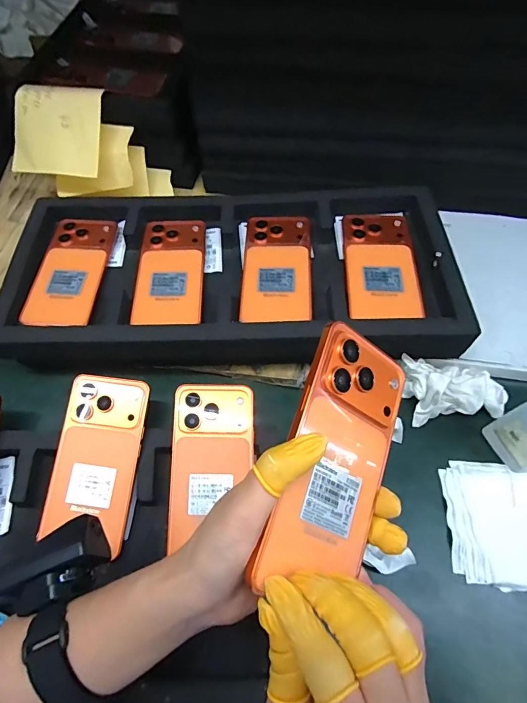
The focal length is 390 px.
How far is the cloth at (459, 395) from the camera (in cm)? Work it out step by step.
Edge pixels: (402, 393), (507, 393)
Real span across the view ≈ 11.1 cm
Span in pixels = 507 − 402 = 105 px
Depth = focal length × real span ÷ span in pixels = 390 × 11.1 ÷ 105 = 41.2 cm
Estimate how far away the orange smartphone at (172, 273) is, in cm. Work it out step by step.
Edge pixels: (171, 221), (165, 325)
Real span across the view ≈ 11.8 cm
Span in pixels = √((171 − 165)² + (325 − 221)²) = 104 px
Depth = focal length × real span ÷ span in pixels = 390 × 11.8 ÷ 104 = 44.2 cm
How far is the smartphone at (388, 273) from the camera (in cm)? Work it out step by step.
Edge pixels: (384, 214), (384, 320)
Real span across the view ≈ 11.7 cm
Span in pixels = 320 − 214 = 106 px
Depth = focal length × real span ÷ span in pixels = 390 × 11.7 ÷ 106 = 43.0 cm
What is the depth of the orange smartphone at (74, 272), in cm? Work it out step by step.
Edge pixels: (86, 219), (51, 326)
Real span across the view ≈ 12.9 cm
Span in pixels = √((86 − 51)² + (326 − 219)²) = 113 px
Depth = focal length × real span ÷ span in pixels = 390 × 12.9 ÷ 113 = 44.5 cm
